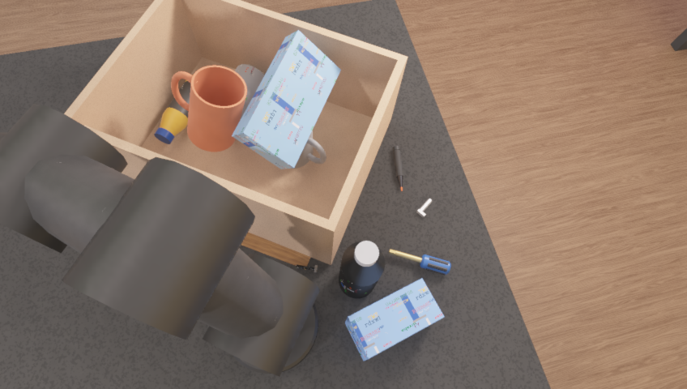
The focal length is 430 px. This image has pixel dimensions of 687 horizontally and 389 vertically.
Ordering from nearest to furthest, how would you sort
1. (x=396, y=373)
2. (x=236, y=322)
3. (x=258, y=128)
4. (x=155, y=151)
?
(x=236, y=322) < (x=258, y=128) < (x=396, y=373) < (x=155, y=151)

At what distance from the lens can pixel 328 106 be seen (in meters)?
0.801

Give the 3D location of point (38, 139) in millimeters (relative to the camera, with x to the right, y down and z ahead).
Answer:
(-281, -50, 392)

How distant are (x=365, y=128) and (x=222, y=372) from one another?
1.536ft

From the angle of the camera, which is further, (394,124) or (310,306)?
(394,124)

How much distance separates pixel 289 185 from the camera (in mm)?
732

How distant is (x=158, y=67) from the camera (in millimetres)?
714

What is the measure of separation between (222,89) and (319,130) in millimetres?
197

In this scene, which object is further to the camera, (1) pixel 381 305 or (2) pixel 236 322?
(1) pixel 381 305

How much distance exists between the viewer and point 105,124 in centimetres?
64.2

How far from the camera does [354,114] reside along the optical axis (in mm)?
797

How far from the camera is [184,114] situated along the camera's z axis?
0.739m

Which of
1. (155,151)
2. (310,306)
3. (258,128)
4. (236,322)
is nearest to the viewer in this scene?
(236,322)

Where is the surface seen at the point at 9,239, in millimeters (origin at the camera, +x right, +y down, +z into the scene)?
(-530, 71, 675)

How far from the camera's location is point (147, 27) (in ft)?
2.144

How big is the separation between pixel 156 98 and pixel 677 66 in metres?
2.006

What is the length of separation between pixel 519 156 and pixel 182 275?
1456mm

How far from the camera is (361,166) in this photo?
1.865ft

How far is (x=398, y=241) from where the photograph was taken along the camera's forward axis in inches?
27.76

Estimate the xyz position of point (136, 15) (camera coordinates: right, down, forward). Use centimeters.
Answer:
(-83.3, -71.9, 171.4)

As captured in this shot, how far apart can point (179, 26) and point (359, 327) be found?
57.7cm

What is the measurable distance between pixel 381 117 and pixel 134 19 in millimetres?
1540
